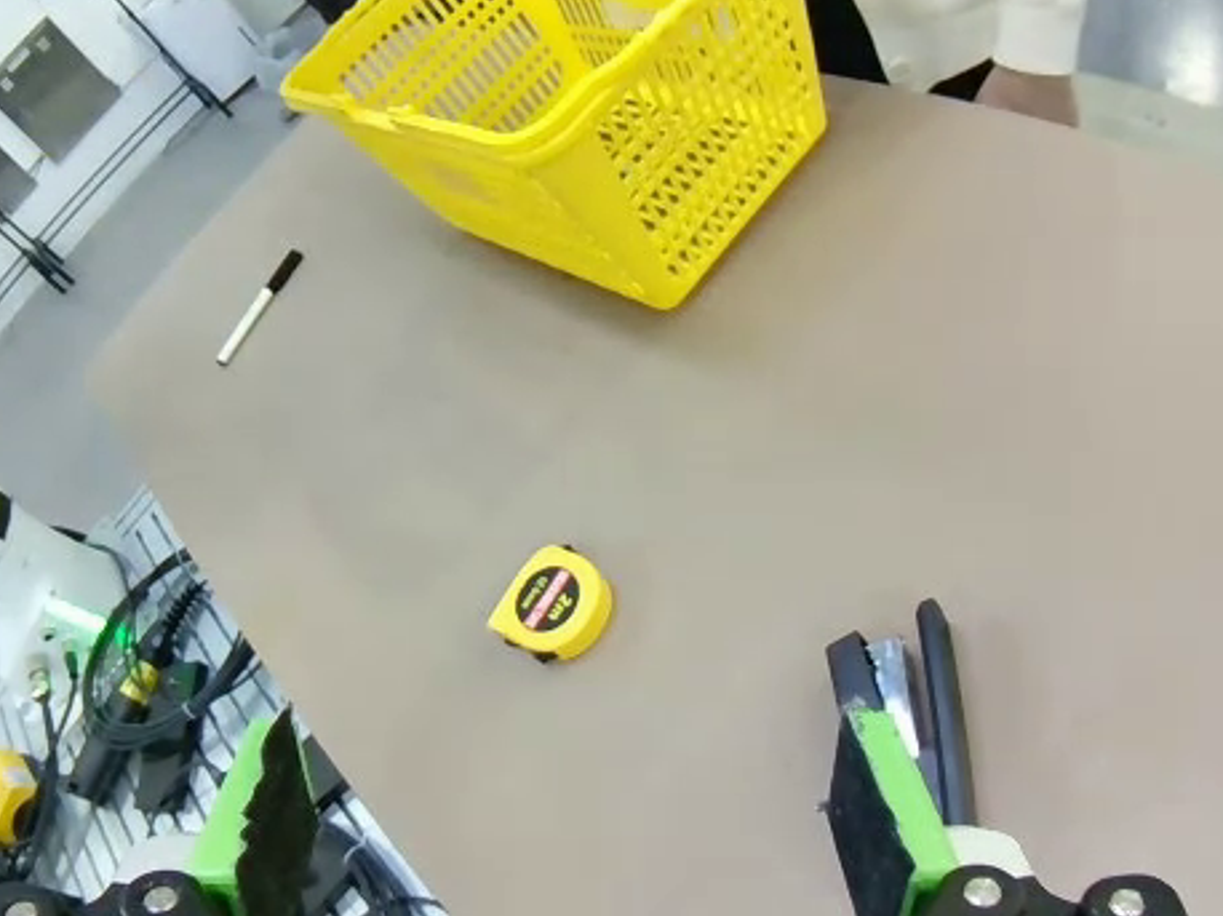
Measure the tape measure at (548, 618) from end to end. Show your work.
Real span ≈ 5.6 cm
Endpoints: (529, 649), (586, 561)
Span in pixels = √((586 − 529)² + (649 − 561)²) = 105 px
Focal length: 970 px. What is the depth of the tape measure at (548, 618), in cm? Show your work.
Depth = focal length × real span / span in pixels = 970 × 5.6 / 105 = 51.7 cm
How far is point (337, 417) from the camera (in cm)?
75.0
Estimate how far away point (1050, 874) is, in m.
0.34
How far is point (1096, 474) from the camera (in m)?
0.42
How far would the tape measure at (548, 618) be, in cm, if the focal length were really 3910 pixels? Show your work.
Depth = focal length × real span / span in pixels = 3910 × 5.6 / 105 = 208.5 cm
